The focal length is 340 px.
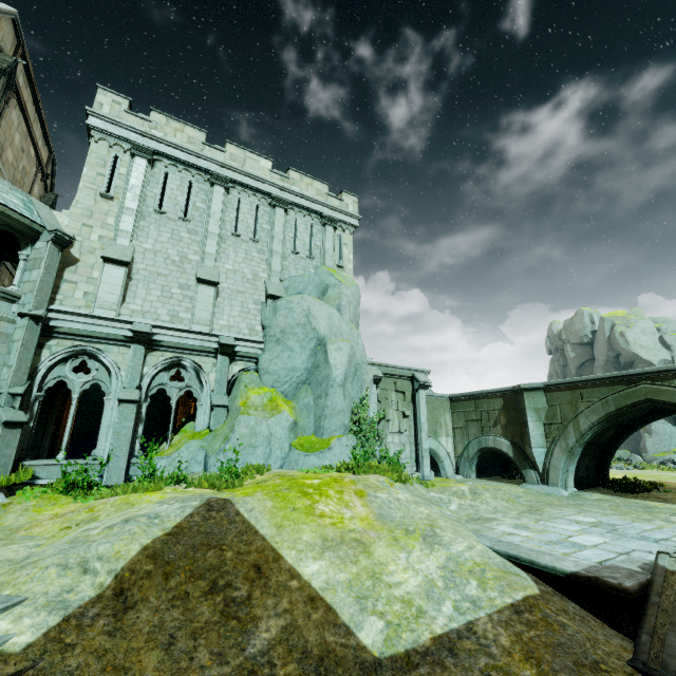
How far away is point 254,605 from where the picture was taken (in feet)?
17.5

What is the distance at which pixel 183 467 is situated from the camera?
12.4 meters

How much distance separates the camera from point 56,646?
159 inches

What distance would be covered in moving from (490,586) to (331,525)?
3275 mm

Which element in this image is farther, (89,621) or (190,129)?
(190,129)

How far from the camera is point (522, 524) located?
9.44 meters

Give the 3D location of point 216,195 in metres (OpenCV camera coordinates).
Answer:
(-5.99, -6.98, 16.61)

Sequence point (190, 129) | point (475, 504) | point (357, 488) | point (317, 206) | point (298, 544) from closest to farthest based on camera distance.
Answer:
point (298, 544), point (357, 488), point (475, 504), point (190, 129), point (317, 206)

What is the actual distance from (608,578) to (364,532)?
4.36m

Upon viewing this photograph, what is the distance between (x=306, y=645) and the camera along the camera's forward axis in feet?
15.9

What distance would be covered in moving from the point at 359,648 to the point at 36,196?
97.6ft

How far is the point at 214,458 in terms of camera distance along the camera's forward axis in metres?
12.2

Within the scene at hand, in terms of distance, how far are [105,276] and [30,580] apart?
10861 mm

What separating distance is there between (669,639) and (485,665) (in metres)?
2.78

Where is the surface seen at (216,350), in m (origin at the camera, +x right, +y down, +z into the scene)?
(-5.22, 0.52, 14.46)

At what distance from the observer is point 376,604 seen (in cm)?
557

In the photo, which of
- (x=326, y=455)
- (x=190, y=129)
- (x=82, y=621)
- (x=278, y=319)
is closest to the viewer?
(x=82, y=621)

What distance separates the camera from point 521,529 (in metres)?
8.91

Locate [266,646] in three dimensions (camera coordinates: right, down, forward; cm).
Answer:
(-99, 431, 471)

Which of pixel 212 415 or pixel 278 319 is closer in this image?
pixel 212 415

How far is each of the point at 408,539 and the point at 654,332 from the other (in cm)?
4830

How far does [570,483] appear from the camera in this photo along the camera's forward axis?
15109 millimetres
